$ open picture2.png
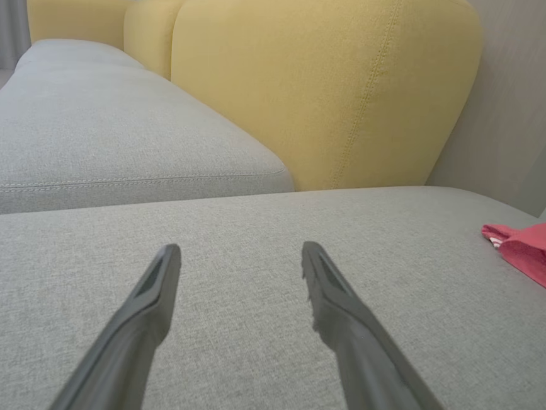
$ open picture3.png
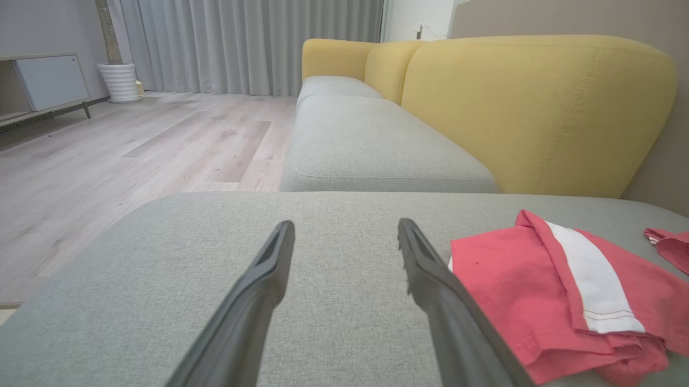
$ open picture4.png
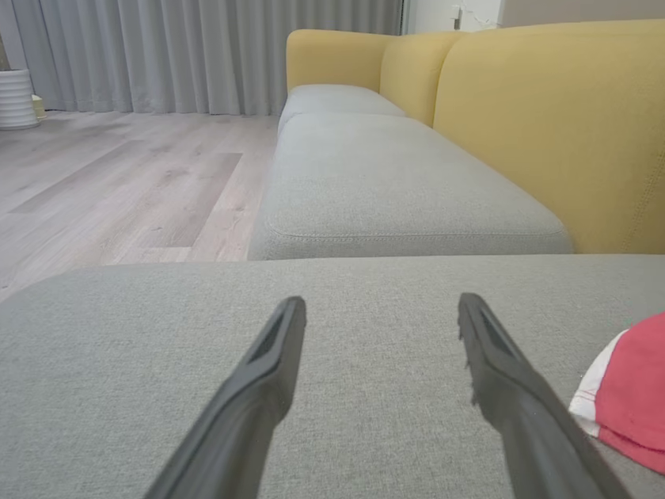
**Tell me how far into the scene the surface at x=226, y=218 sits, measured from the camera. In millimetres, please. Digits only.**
1539

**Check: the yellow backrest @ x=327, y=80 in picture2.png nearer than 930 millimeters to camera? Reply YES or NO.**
YES

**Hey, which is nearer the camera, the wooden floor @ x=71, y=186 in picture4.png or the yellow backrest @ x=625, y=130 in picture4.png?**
yellow backrest

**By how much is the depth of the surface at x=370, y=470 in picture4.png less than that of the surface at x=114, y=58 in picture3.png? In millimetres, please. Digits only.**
2322

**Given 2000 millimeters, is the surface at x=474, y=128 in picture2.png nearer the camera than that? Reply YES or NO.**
YES

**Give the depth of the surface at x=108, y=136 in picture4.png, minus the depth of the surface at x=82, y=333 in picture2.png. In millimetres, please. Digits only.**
2578

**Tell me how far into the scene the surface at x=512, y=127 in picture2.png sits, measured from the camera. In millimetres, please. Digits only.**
646

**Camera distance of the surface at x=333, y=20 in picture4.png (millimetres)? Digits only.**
3418

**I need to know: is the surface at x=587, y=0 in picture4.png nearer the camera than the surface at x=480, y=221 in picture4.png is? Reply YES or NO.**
NO

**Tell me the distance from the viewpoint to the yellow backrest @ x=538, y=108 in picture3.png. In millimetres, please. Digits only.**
620

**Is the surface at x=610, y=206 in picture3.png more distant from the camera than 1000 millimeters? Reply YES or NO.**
NO

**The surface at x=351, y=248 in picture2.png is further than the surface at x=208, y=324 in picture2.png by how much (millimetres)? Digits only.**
109

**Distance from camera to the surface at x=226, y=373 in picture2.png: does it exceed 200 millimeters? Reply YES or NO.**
NO

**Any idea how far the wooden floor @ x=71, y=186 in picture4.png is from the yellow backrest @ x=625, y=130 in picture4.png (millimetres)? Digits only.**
2027

